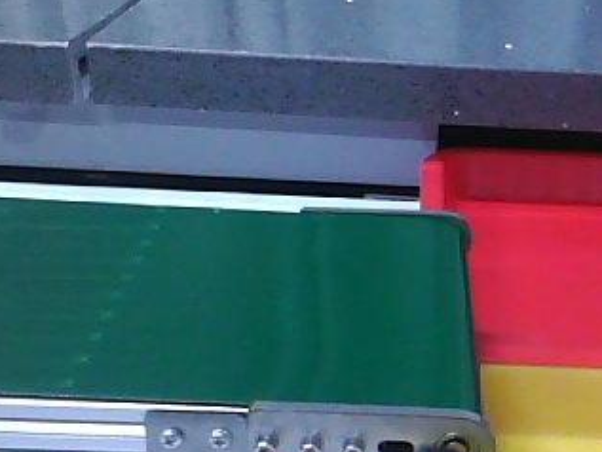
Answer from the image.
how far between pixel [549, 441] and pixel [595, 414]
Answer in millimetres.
Best guess: 23 millimetres.
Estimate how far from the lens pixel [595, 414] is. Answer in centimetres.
Roughly 38.8 centimetres.
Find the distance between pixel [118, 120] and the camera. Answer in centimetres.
I'd say 62.9 centimetres.
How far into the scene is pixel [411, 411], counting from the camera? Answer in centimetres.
Roughly 30.2 centimetres from the viewpoint.
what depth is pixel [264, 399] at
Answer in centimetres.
Roughly 31.0 centimetres.
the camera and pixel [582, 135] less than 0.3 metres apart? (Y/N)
N
